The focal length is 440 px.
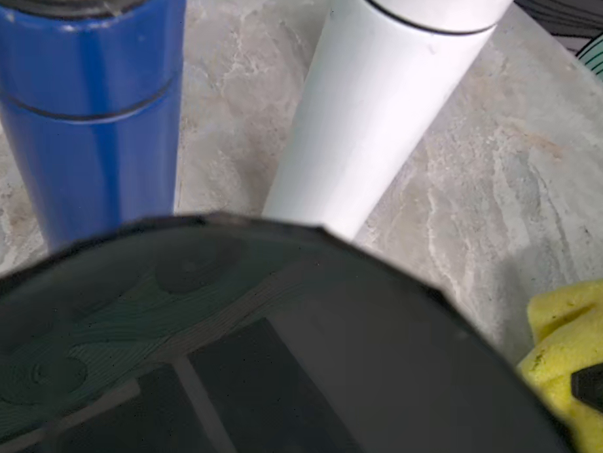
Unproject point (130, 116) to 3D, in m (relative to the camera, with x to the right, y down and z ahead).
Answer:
(-0.051, -0.030, 0.123)

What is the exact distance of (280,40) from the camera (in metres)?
0.48

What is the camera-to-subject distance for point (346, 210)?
264mm

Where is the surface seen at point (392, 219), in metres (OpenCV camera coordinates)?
(0.071, -0.004, 0.391)

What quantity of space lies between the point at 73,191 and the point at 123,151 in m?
0.03

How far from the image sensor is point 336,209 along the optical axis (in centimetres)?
26.3

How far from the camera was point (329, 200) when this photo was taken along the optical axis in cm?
25.7

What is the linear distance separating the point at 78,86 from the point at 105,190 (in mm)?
42

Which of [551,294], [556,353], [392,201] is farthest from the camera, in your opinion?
[392,201]

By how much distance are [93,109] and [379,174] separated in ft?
0.52

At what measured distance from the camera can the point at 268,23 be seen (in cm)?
48.8

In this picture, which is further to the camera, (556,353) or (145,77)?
(556,353)

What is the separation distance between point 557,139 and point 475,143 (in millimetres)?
96

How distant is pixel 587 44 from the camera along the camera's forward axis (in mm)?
649

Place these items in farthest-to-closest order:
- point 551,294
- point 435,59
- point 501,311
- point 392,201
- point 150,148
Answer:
point 392,201 > point 501,311 > point 551,294 > point 435,59 > point 150,148

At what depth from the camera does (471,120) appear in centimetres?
48.9

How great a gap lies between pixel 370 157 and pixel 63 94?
0.15 meters

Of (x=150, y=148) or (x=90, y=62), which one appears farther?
(x=150, y=148)

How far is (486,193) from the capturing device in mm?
438

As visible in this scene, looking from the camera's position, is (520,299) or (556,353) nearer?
(556,353)

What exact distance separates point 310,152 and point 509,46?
43.4cm

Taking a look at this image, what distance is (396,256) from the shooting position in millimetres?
372

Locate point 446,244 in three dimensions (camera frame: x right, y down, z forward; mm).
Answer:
(114, 15, 394)
